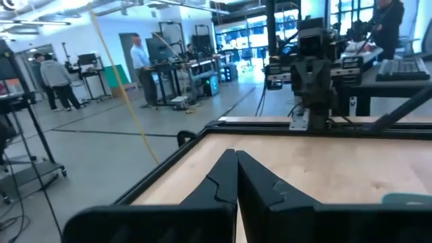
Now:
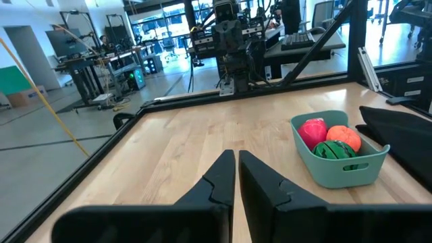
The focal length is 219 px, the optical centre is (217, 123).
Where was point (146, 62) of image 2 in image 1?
[223, 70]
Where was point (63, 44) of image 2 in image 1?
[156, 50]
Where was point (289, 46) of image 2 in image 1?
[388, 77]
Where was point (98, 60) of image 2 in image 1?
[181, 65]
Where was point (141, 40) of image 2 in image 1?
[222, 49]
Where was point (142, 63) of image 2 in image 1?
[219, 71]
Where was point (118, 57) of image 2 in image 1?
[198, 64]
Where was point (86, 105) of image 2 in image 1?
[164, 104]
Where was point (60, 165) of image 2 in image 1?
[135, 155]
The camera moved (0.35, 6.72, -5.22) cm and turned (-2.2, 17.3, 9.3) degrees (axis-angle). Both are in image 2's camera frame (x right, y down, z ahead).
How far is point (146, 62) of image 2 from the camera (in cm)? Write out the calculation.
Match in image 1: (223, 70)
Lens distortion: small
Without the rotation = (223, 70) rotated by (2.2, -17.3, -9.3) degrees = (145, 64)
Parallax in y = 64 - 62 = 2 px, too small to triangulate
Estimated depth ~ 491.0 cm
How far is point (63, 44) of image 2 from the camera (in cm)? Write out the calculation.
Match in image 1: (156, 50)
Lens distortion: small
Without the rotation = (156, 50) rotated by (2.2, -17.3, -9.3) degrees = (60, 47)
Parallax in x = 60 - 63 = -3 px, too small to triangulate
Estimated depth ~ 351.8 cm
